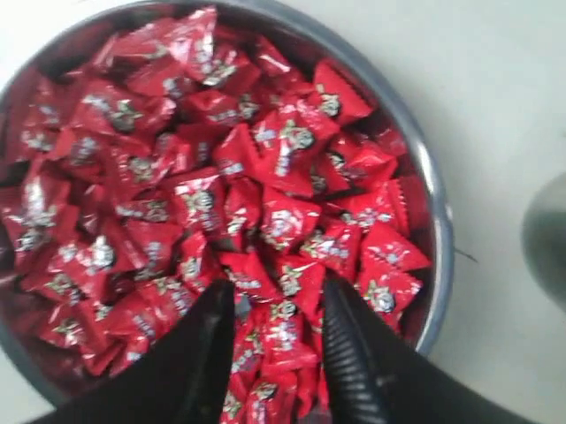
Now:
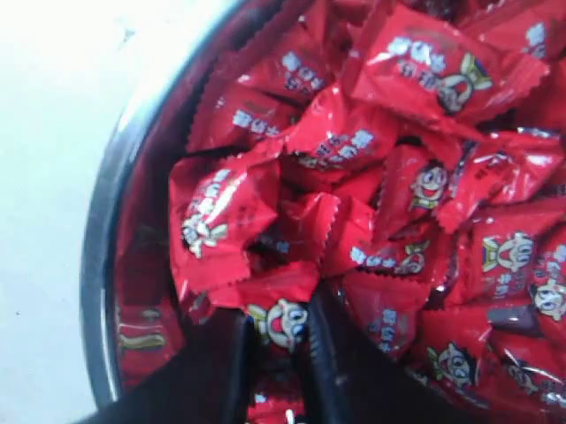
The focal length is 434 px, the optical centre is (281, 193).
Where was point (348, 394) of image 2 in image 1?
on the gripper
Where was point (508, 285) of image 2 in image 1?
[209, 221]
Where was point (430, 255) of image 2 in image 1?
[171, 210]
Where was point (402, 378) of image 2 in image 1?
on the gripper
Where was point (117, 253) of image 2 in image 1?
out of view
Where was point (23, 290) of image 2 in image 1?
out of view
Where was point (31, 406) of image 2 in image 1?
out of view
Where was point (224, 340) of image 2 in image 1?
on the gripper
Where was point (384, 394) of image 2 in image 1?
on the gripper
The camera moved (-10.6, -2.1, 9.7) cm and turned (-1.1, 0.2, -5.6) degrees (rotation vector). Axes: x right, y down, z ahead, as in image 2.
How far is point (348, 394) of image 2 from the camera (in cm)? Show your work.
Same point in image 1: it moves with the camera, so can't triangulate
Estimated depth ≈ 6.6 cm
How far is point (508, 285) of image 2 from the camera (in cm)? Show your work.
Same point in image 1: (209, 221)
Lens distortion: small
Corrected for the turn = (209, 221) rotated by (1.1, -0.2, 5.6) degrees = (206, 205)
Disparity in x = 206 - 508 = -302 px
Pixels from centre = 206 - 281 = -75 px
Depth = (focal length * move right - pixels from centre * move ahead) / disparity = (434 * (-10.6) - (-75) * 9.7) / (-302) = (-4600.4 - (-727.5)) / (-302) = -3872.9 / (-302) = 12.8 cm
